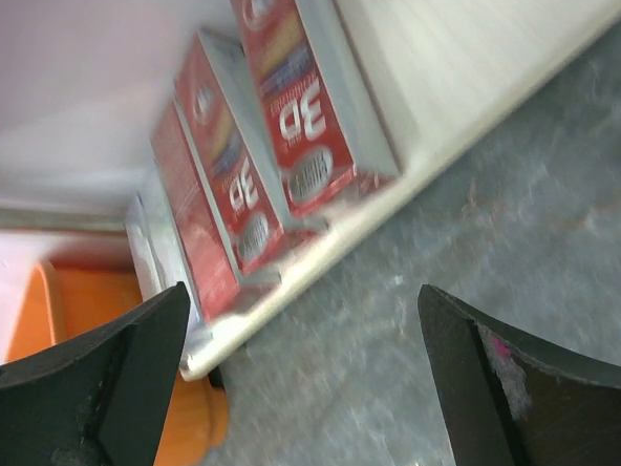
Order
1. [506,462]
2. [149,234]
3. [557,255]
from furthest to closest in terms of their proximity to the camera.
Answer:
[149,234] > [557,255] > [506,462]

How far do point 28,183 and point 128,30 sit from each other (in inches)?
7.12

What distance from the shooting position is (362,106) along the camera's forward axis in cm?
22.9

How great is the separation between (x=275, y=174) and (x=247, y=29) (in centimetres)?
10.4

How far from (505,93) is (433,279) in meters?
0.135

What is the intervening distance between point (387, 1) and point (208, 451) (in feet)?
1.660

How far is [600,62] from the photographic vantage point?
220 millimetres

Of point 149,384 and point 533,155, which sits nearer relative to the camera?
point 149,384

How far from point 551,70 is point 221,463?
0.492 meters

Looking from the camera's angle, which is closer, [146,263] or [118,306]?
[146,263]

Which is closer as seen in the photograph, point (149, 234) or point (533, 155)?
point (533, 155)

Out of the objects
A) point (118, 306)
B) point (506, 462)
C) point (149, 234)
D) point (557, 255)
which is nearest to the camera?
point (506, 462)

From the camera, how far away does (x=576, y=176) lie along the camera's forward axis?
0.739 feet

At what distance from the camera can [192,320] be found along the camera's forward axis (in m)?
0.325

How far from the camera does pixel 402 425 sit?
0.977ft

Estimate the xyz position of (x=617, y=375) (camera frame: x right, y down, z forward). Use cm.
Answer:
(5.4, 2.5, 7.1)

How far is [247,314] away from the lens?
1.072 feet

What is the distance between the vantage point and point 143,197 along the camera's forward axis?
0.409 meters

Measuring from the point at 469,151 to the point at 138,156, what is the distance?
312 millimetres

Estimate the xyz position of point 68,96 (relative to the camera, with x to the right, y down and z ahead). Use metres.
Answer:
(-0.198, -0.112, 0.333)

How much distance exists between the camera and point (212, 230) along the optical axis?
0.304 m

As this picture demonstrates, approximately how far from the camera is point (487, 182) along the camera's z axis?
0.261 metres

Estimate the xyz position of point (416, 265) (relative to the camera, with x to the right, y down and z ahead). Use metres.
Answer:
(0.077, 0.023, 0.296)
